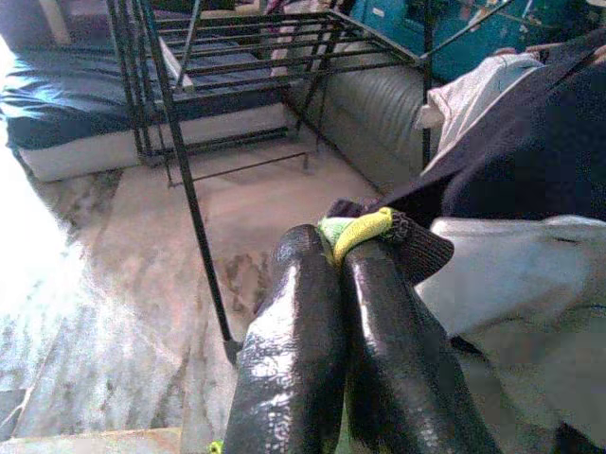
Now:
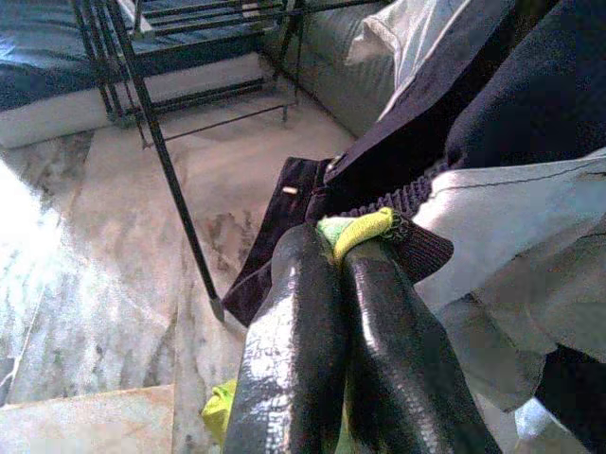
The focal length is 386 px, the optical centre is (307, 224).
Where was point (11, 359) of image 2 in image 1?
[23, 391]
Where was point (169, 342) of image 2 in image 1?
[180, 383]
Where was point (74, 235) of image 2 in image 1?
[96, 268]
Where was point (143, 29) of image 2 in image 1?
[184, 84]
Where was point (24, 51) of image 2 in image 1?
[69, 95]
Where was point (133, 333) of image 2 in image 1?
[144, 371]
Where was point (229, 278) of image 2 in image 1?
[244, 320]
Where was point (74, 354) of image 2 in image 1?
[84, 389]
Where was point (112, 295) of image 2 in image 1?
[127, 330]
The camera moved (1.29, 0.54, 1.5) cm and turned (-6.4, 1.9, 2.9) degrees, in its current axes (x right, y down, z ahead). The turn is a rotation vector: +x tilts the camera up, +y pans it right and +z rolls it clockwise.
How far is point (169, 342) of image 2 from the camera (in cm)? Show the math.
Match in image 1: (180, 383)
Lens distortion: small
Without the rotation = (180, 383) rotated by (6.4, -1.9, -2.9) degrees = (178, 342)
Shift in x = 178 - 169 = 9 px, too small to triangulate
Estimated depth ≈ 78.6 cm
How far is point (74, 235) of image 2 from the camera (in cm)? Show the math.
Match in image 1: (96, 268)
Lens distortion: small
Without the rotation = (96, 268) rotated by (6.4, -1.9, -2.9) degrees = (82, 236)
Shift in x = 82 - 74 = 8 px, too small to triangulate
Estimated depth ≈ 93.6 cm
